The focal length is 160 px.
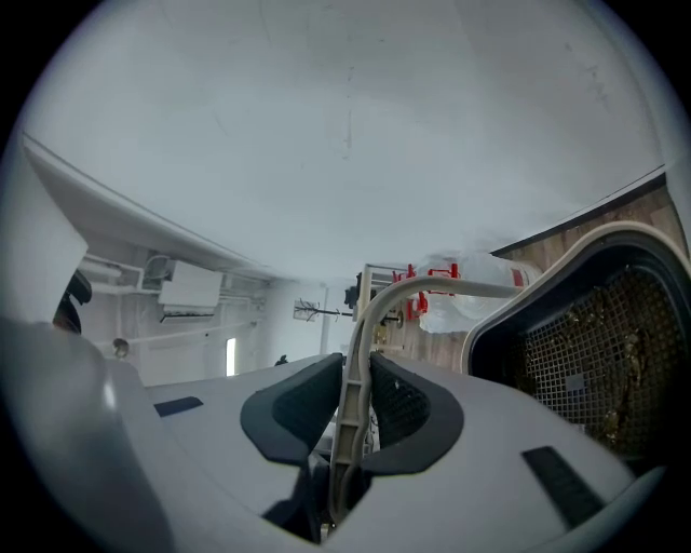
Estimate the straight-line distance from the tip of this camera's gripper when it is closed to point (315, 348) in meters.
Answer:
3.90

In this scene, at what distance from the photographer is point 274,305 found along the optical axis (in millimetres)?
3660

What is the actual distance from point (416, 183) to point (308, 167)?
9.05 inches

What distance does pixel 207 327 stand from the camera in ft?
7.15

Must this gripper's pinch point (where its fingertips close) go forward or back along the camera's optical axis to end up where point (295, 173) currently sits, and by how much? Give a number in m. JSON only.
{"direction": "forward", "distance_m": 0.216}

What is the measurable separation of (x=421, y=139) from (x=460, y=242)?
43.0 cm

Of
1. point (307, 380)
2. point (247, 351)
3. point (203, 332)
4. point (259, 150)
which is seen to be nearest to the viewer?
point (307, 380)

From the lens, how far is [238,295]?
9.350 feet

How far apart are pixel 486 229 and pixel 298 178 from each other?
53.9cm

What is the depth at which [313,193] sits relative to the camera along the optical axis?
15.44 inches

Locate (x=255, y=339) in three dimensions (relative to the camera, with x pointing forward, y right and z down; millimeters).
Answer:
(3574, -2338, 1625)

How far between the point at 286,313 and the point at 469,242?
12.505ft

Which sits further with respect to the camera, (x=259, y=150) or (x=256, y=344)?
(x=256, y=344)

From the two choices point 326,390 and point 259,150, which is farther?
point 259,150

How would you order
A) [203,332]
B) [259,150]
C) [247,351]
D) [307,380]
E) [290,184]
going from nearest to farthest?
[307,380], [259,150], [290,184], [203,332], [247,351]

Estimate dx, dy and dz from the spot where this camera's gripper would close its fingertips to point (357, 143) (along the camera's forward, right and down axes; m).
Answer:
(0.126, 0.022, -0.276)

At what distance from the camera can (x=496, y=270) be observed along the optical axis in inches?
19.38

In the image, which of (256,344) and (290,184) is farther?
(256,344)

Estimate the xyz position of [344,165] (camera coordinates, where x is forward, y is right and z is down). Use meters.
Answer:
(0.290, -0.009, -0.217)

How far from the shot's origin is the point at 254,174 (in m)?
0.33

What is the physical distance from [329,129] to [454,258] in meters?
0.67

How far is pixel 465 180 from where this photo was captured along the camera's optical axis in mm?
258

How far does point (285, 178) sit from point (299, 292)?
351.0 cm

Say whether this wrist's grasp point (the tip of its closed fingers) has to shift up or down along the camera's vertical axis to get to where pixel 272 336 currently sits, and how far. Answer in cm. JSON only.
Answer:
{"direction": "down", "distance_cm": 146.1}

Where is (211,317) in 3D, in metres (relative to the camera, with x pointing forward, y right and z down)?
(2.257, -2.370, 0.730)

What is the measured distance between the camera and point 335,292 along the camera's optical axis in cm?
361.1

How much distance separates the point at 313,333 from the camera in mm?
3581
